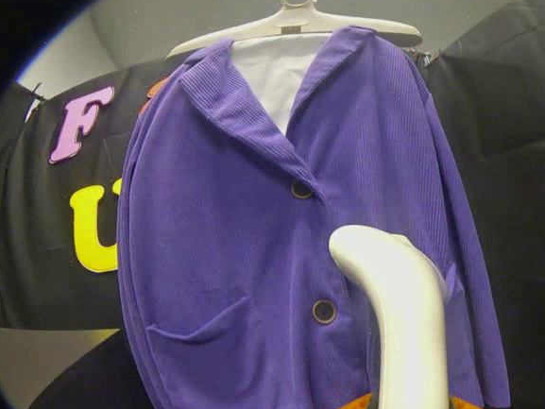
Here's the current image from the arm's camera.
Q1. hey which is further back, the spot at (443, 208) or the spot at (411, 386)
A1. The spot at (443, 208)

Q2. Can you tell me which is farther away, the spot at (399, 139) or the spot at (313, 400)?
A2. The spot at (399, 139)

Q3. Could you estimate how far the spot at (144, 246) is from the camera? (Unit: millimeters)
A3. 296 mm

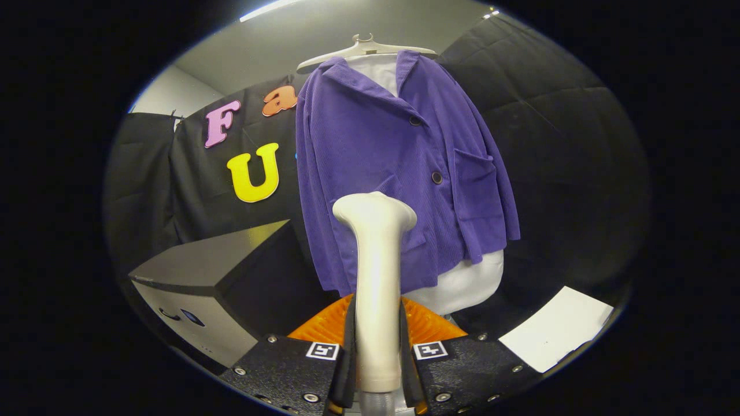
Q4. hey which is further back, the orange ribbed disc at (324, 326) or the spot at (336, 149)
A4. The spot at (336, 149)

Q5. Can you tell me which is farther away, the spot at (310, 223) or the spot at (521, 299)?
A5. The spot at (521, 299)

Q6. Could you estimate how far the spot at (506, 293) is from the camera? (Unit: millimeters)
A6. 744 mm

